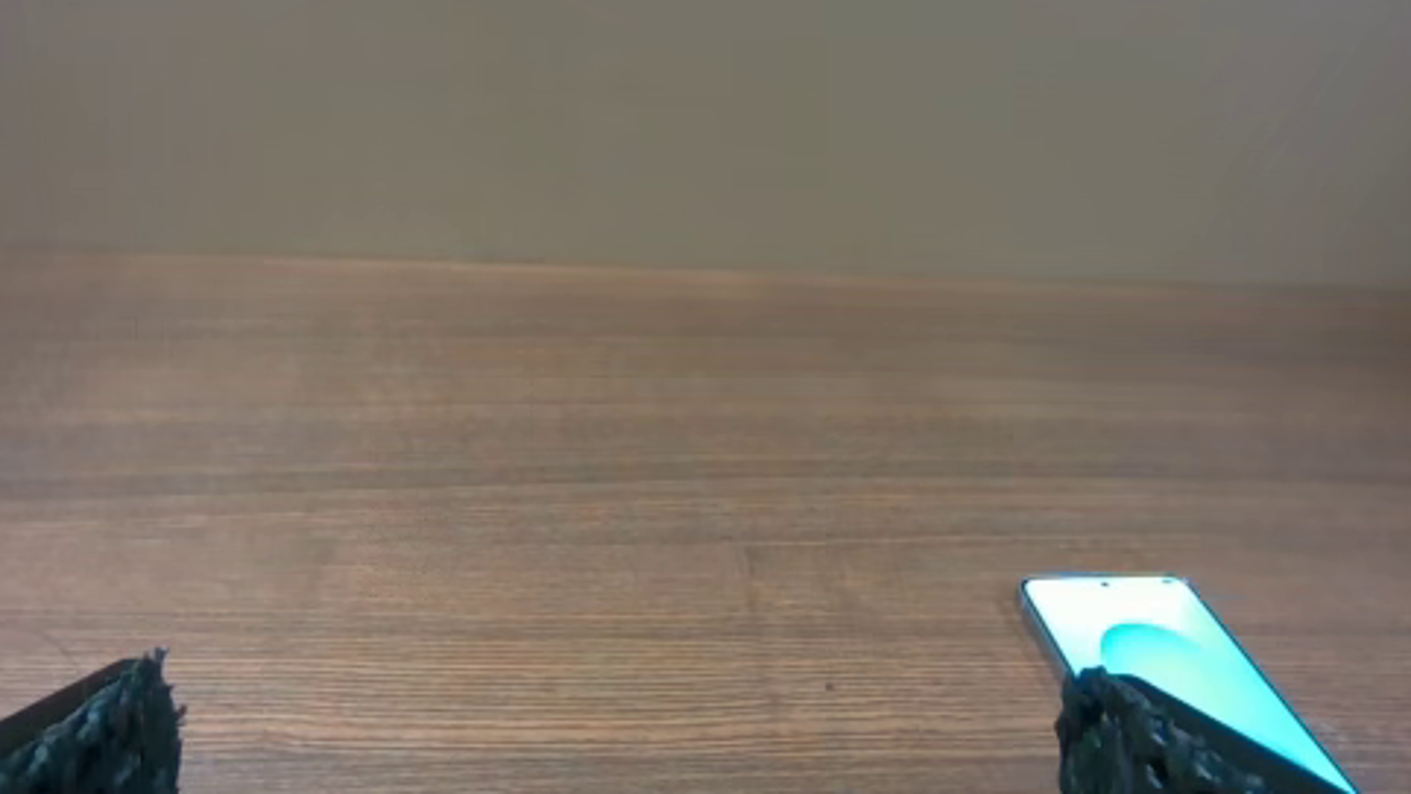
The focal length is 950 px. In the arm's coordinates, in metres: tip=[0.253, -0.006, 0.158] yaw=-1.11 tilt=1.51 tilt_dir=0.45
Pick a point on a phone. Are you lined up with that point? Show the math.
Phone: at (1128, 625)
Spot straight below the gripper: below the picture
Offset right in the picture ≈ 0.193 m
Offset up in the picture ≈ 0.196 m
Picture right, in the arm's axes = (cos(yaw), sin(yaw)) = (cos(-1.11), sin(-1.11)) = (0.445, -0.896)
Picture up, in the arm's axes = (-sin(yaw), cos(yaw)) = (0.896, 0.445)
Move = offset right × picture right + offset up × picture up = 0.193 × (0.445, -0.896) + 0.196 × (0.896, 0.445) = (0.262, -0.086) m
New position = tip + move = (0.253, -0.006) + (0.262, -0.086) = (0.515, -0.092) m
Length of the move = √(0.262² + (-0.086)²) = 0.276 m
Lined up (within 0.02 m)? 0.276 ≥ 0.02, so no
